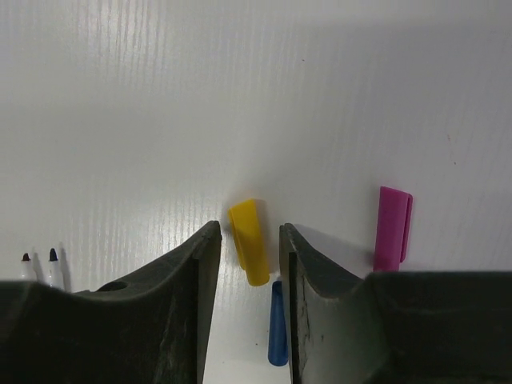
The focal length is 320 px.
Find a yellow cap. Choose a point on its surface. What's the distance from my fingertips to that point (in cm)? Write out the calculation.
Where the fingertips would meet: at (255, 225), depth ≈ 14.9 cm
Yellow cap: at (244, 220), depth ≈ 14.7 cm
Ahead = object depth - fingertip depth = 14.7 - 14.9 = -0.2 cm
Right of the fingertips ≈ -0.5 cm
Down from the fingertips ≈ -0.3 cm
Straight-line distance = sqrt(ahead^2 + right^2 + down^2) = sqrt((-0.2)^2 + (-0.5)^2 + (-0.3)^2) = 0.6 cm
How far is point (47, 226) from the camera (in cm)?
17.1
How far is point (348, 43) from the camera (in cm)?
13.0
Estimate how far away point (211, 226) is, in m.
0.137
